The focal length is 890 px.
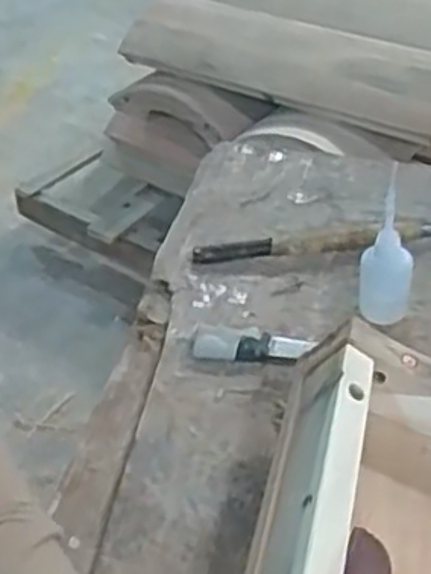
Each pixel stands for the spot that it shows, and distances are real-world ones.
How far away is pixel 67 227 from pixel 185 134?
365 millimetres

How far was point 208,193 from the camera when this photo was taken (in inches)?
28.32

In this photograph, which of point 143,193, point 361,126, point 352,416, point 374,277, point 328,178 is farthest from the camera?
point 143,193

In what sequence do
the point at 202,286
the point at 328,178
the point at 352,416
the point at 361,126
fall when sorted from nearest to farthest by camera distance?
1. the point at 352,416
2. the point at 202,286
3. the point at 328,178
4. the point at 361,126

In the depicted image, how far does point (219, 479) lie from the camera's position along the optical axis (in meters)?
0.518

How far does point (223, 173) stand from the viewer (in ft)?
2.391

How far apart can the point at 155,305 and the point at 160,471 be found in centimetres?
14.3

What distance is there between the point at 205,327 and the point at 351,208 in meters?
0.178

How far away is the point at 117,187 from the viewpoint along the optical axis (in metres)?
2.077

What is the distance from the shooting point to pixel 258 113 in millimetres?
1765

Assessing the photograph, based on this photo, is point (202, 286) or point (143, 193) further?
point (143, 193)

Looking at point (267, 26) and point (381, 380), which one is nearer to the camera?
point (381, 380)

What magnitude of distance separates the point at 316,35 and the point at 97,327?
0.715 meters

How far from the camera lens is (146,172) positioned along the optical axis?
1971mm

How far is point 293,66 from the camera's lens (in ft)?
5.572

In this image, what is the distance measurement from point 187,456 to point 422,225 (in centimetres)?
26.9

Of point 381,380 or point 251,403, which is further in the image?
point 251,403

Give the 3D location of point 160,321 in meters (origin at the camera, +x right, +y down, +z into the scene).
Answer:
(-0.039, 0.024, 0.617)

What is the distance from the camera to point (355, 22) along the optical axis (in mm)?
1986

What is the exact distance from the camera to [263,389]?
565 mm

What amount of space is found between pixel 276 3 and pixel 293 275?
5.559 feet

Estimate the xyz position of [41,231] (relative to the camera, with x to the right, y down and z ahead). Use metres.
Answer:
(-0.404, -0.129, 2.058)

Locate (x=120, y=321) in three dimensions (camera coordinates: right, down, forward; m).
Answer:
(-0.195, 0.070, 1.815)
